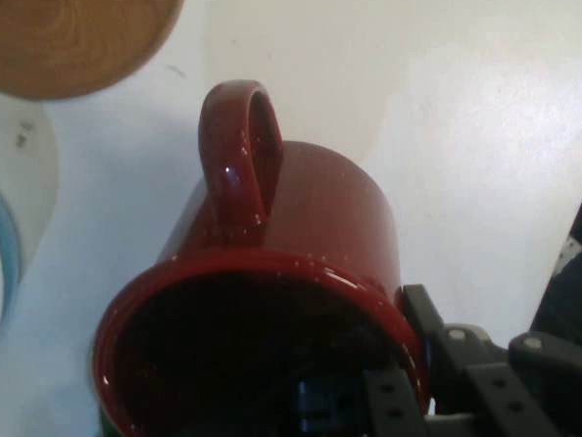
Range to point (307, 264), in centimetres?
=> 13.3 cm
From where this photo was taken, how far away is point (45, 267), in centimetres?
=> 33.9 cm
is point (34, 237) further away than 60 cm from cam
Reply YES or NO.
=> NO
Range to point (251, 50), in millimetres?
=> 320 mm
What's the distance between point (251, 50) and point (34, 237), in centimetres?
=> 16.0 cm
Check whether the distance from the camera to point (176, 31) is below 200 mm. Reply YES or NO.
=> NO
